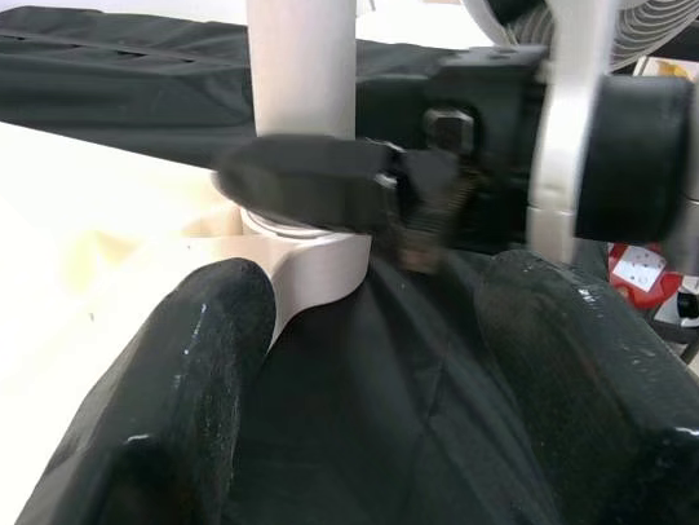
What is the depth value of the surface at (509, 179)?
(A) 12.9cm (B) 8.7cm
A
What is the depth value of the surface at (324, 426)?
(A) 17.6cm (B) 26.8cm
A
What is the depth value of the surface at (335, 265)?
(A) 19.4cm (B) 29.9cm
A
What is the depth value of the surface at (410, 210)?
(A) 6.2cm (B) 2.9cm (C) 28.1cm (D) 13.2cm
D
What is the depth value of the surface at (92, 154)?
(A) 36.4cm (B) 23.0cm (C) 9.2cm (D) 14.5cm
B
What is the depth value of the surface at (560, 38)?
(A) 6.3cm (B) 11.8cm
B
